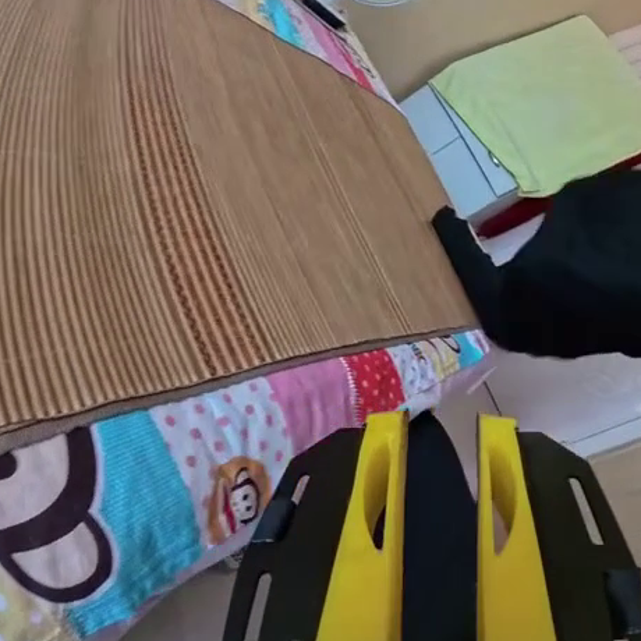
green cloth position in the image:
x=556, y=102
